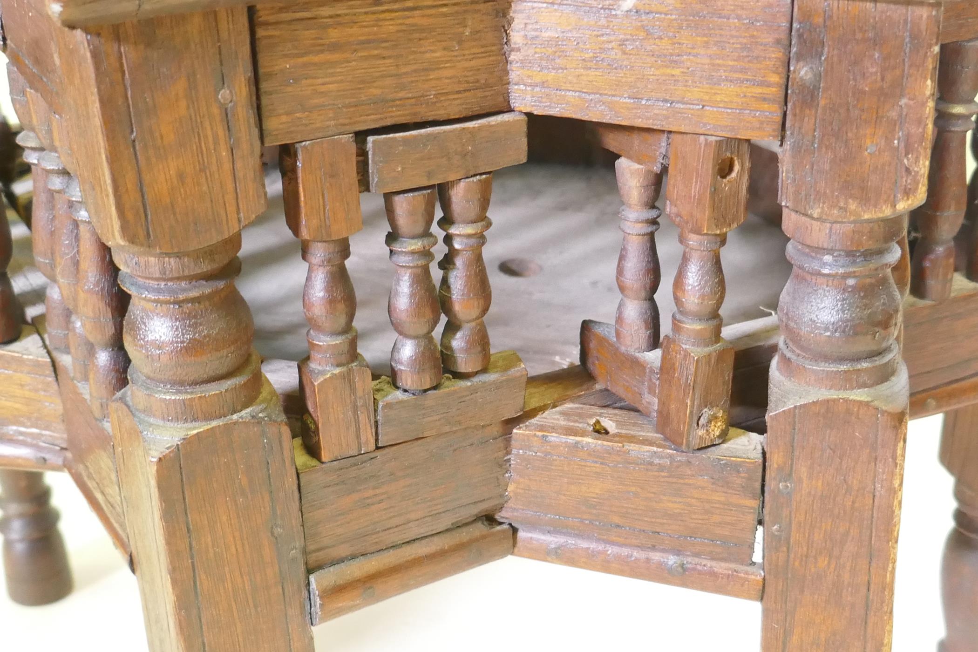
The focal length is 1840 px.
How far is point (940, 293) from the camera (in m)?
0.630
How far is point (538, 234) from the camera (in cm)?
77.7
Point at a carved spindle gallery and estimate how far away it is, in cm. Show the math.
Pixel: (329, 296)
Edges: (317, 141), (340, 458)
Size in pixels = √((340 - 317)² + (458 - 141)²) = 318 px
Physical size ≈ 9.5 cm
Distance from the camera = focal length × physical size / size in pixels = 1840 × 9.5 / 318 = 55.0 cm
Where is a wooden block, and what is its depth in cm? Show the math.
Pixel: (635, 484)
Edges: (512, 462), (760, 507)
Size in pixels = √((760 - 512)² + (507 - 462)²) = 252 px
Physical size ≈ 8.2 cm
Distance from the camera = focal length × physical size / size in pixels = 1840 × 8.2 / 252 = 59.9 cm
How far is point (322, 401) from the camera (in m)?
0.563
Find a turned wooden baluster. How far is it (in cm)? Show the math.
Pixel: (100, 310)
Edges: (74, 177), (108, 417)
Size in pixels = √((108 - 74)² + (417 - 177)²) = 242 px
Physical size ≈ 7.6 cm
Distance from the camera = focal length × physical size / size in pixels = 1840 × 7.6 / 242 = 57.8 cm
